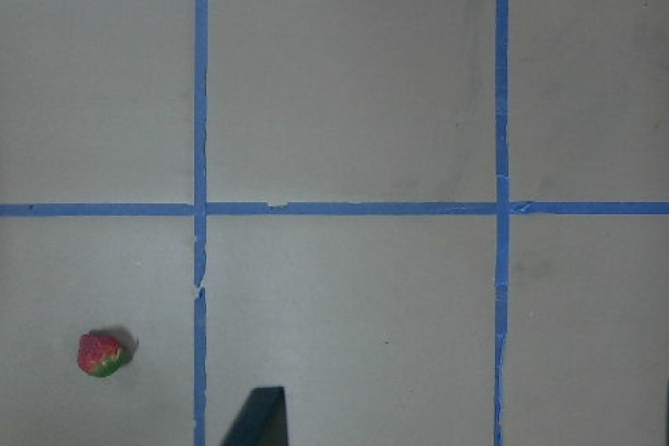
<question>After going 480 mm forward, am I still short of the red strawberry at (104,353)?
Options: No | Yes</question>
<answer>No</answer>
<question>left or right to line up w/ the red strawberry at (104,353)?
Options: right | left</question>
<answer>left</answer>
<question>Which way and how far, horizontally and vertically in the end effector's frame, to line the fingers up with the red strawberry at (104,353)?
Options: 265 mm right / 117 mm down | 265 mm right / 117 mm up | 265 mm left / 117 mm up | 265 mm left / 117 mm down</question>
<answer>265 mm left / 117 mm down</answer>
